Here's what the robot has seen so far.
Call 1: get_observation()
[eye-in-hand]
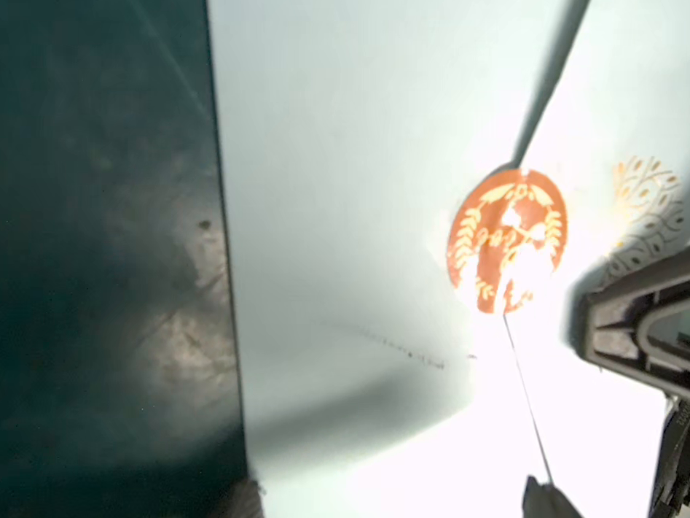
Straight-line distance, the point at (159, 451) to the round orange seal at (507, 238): 0.08 m.
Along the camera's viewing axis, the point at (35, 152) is 0.07 m out.
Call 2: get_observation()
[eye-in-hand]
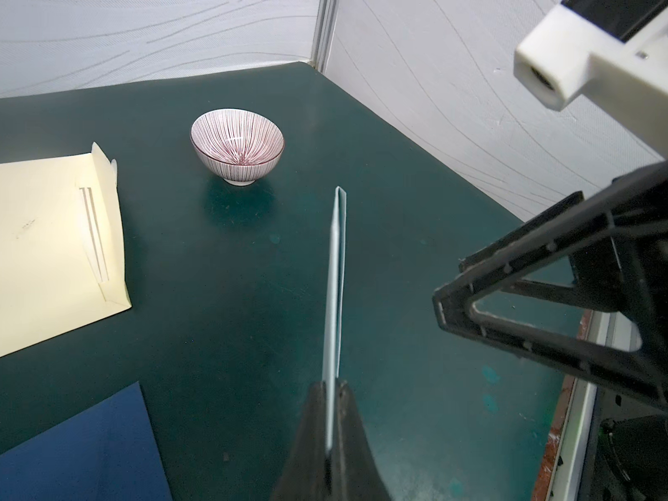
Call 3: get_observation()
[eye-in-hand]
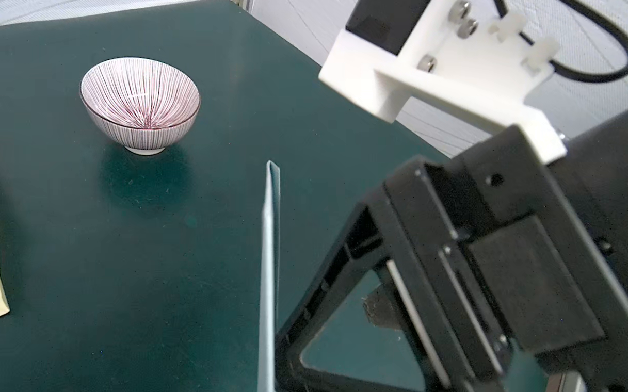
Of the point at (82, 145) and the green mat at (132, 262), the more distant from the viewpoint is the point at (82, 145).
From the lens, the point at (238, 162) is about 0.40 m away.
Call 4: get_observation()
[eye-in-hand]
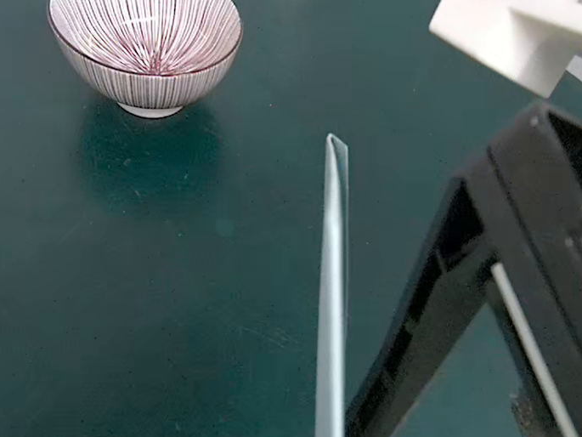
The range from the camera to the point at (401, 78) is 0.47 m.
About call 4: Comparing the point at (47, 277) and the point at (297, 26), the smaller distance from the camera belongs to the point at (47, 277).
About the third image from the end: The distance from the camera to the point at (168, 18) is 0.44 m.
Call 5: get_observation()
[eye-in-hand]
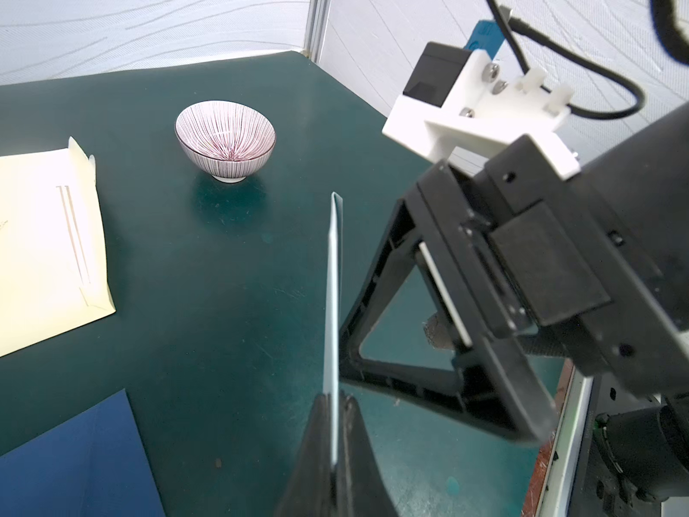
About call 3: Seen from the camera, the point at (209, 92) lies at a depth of 0.47 m.
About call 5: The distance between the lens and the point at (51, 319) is 0.23 m.
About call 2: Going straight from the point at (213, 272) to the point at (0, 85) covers 0.39 m.
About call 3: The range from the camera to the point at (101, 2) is 0.52 m.
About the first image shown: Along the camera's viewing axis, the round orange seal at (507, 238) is 0.11 m out.
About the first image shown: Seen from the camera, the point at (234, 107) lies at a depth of 0.08 m.
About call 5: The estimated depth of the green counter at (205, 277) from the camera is 0.29 m.
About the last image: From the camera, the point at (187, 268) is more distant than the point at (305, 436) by 0.21 m.
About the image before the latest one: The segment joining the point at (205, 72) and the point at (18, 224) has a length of 0.13 m.
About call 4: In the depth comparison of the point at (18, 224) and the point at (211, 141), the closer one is the point at (18, 224).
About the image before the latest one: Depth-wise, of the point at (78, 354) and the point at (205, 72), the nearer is the point at (78, 354).
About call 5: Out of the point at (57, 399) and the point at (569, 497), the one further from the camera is the point at (569, 497).
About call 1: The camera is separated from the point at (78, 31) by 0.07 m.
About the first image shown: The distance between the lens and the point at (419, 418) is 0.12 m.
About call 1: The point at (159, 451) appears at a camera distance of 0.09 m.
